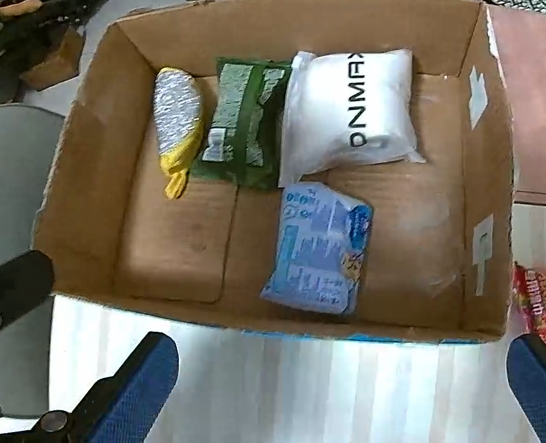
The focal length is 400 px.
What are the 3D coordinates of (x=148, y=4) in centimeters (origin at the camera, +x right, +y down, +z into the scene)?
(-59.7, -96.2, 153.3)

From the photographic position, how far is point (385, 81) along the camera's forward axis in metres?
0.291

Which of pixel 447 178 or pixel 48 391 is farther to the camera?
pixel 48 391

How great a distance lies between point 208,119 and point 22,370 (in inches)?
14.79

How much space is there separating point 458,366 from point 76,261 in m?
0.340

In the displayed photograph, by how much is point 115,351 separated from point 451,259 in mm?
331

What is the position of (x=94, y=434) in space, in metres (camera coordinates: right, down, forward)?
(-0.041, 0.045, 0.071)

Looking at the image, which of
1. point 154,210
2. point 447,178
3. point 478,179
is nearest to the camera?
point 478,179

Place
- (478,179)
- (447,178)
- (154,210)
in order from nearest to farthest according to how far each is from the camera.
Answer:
(478,179) → (447,178) → (154,210)

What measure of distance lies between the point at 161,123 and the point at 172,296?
16.5 cm

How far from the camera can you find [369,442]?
28.8 centimetres

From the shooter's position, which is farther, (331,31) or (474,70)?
(331,31)

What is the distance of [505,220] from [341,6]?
21.3 cm

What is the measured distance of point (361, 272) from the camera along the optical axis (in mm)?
316

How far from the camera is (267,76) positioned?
1.133ft

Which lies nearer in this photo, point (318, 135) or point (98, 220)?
point (318, 135)

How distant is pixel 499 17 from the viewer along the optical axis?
0.347 metres

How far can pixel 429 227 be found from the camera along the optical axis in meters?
0.312

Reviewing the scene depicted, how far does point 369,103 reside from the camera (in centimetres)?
28.7

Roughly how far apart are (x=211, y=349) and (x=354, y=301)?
139 mm

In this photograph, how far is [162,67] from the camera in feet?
1.305

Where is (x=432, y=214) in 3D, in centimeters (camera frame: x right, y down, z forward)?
(13.3, -0.6, 31.4)

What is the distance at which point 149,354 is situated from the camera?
0.101 metres
